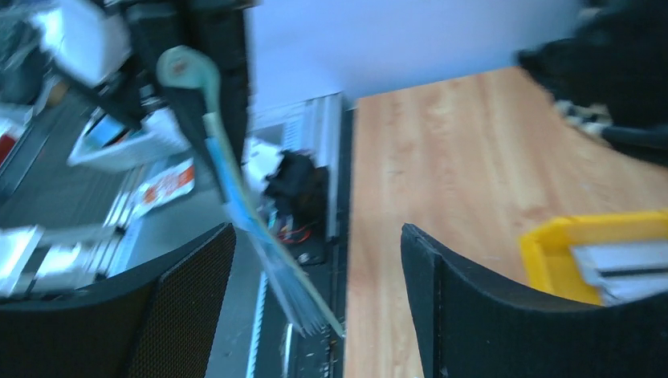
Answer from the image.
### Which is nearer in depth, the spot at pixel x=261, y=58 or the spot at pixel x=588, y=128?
The spot at pixel x=588, y=128

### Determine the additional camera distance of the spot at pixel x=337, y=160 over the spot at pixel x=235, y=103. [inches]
Around 18.7 in

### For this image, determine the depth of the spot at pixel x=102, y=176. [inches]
Around 94.9 in

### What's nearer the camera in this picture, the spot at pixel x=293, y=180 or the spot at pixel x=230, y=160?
The spot at pixel x=230, y=160

